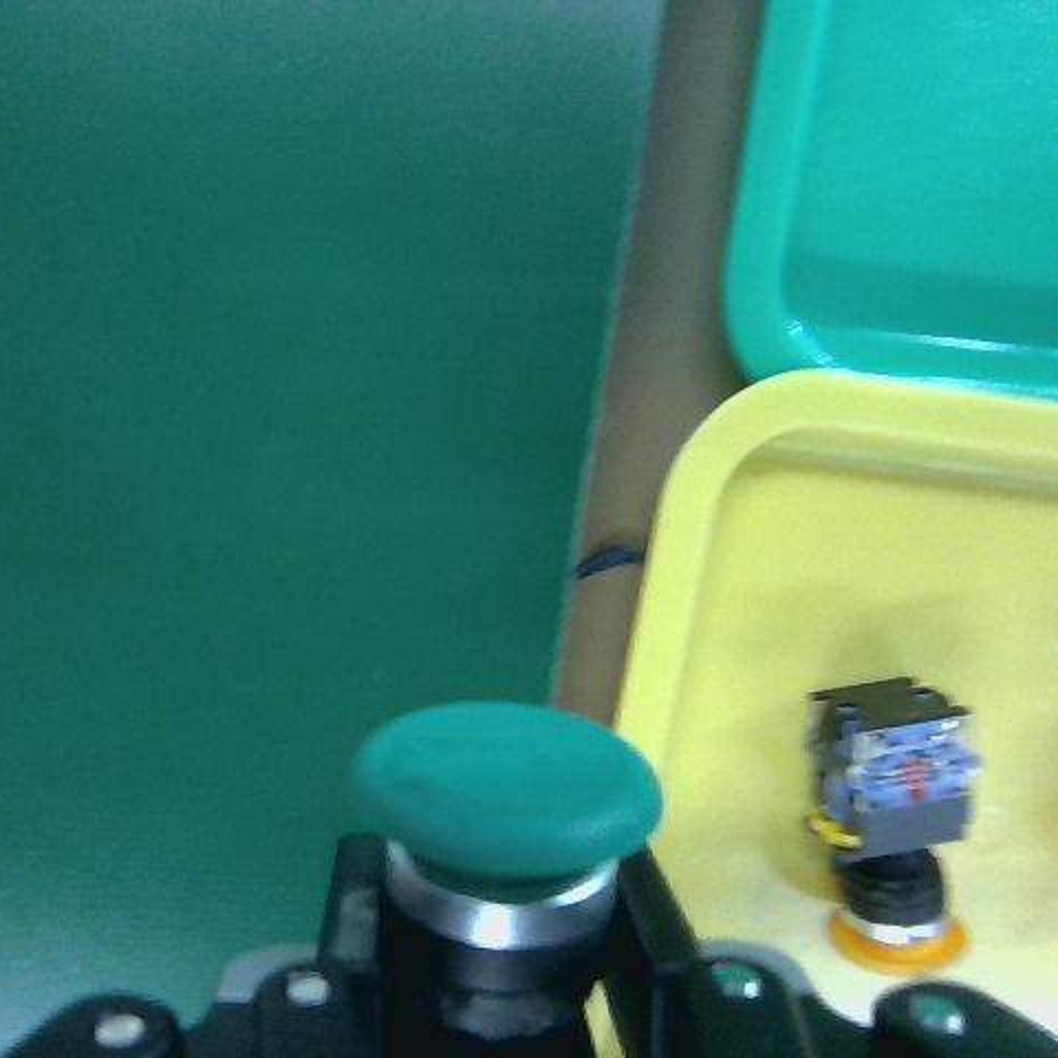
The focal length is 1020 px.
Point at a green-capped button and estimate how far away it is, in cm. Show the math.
Position in the image: (497, 792)
Edges: (353, 791), (660, 791)
Size in pixels = 660 - 353 = 307 px
Real size ≈ 4.1 cm
Distance from the camera = focal length × real size / size in pixels = 1020 × 4.1 / 307 = 13.6 cm
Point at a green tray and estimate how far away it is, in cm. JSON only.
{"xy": [924, 232], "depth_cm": 27.4}
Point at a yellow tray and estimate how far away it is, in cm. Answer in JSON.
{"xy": [860, 527], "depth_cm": 29.0}
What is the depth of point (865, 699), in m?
0.293
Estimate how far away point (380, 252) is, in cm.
19.3
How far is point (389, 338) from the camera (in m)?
0.196
